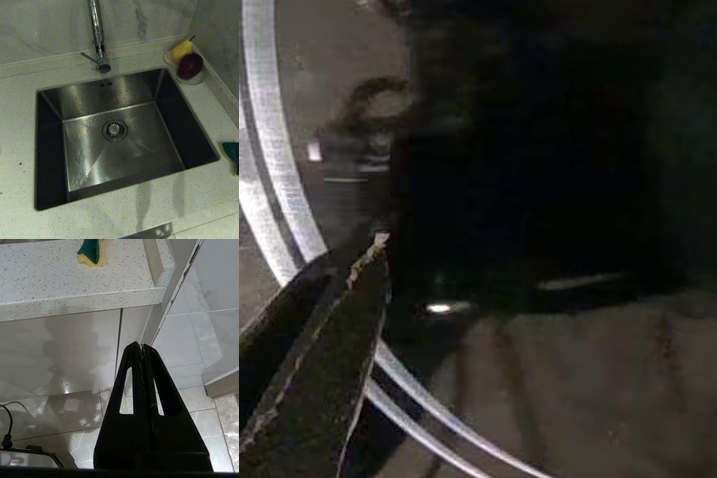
- the spot at pixel 605,261 camera range: 16.0 centimetres
- sensor-to-black cooktop at 577,95 distance: 15.1 centimetres
- the spot at pixel 273,371 camera range: 10.1 centimetres
- the spot at pixel 536,201 z distance from camera: 15.6 centimetres
- camera range to the spot at pixel 419,159: 15.3 centimetres
- the spot at pixel 580,378 depth estimate: 16.6 centimetres
- the spot at pixel 494,83 distance to camera: 15.0 centimetres
- the spot at pixel 331,154 observed depth: 15.2 centimetres
